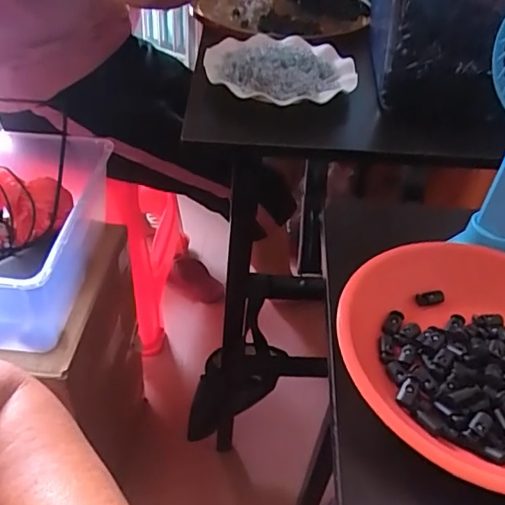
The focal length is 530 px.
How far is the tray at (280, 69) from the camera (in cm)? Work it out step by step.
Opposite edges: (203, 65), (357, 76)
Real span ≈ 19.6 cm
Apparent span = √((357 − 203)² + (76 − 65)²) = 154 px
Distance from the camera = focal length × real span ÷ apparent span = 530 × 19.6 ÷ 154 = 67.5 cm
